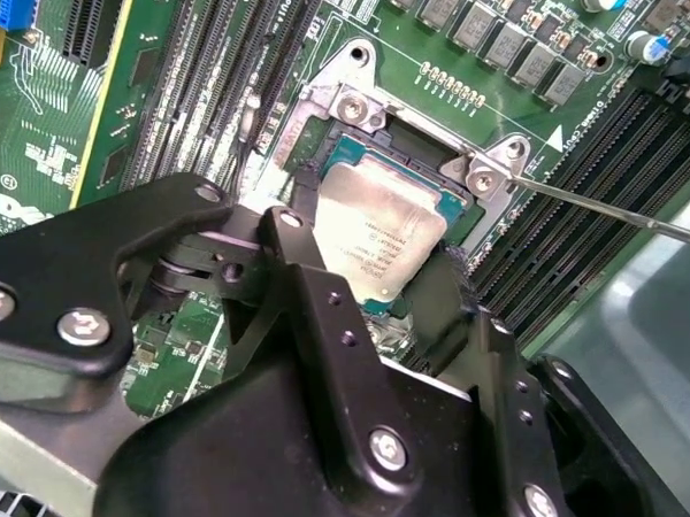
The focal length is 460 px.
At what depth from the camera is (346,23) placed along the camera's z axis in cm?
12.4

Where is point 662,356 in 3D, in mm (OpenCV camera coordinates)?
(99, 31, 142)

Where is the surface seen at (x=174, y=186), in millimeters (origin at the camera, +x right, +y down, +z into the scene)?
(-38, -16, 100)

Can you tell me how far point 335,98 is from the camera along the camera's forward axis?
0.133m

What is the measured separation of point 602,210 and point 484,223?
0.045m

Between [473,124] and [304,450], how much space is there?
11.1 cm

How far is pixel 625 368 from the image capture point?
0.494ft

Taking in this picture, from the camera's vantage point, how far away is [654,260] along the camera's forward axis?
6.26 inches

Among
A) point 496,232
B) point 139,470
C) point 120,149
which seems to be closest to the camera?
point 139,470

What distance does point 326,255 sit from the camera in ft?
0.488

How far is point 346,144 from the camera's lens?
135mm

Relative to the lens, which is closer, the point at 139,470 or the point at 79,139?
the point at 139,470

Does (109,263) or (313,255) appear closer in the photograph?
(109,263)

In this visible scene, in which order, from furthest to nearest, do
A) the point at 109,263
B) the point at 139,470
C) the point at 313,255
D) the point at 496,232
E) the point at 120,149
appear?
the point at 496,232 → the point at 120,149 → the point at 313,255 → the point at 109,263 → the point at 139,470

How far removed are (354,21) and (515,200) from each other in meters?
0.075

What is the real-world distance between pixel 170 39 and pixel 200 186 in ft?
0.158

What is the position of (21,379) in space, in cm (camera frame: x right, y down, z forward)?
(-4.0, 1.5, 5.5)

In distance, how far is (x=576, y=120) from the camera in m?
0.139

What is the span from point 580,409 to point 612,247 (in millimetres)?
79

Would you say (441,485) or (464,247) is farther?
(464,247)

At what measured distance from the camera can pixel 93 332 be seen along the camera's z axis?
0.061 m

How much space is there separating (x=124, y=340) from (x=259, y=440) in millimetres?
23

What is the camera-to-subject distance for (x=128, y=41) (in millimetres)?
99
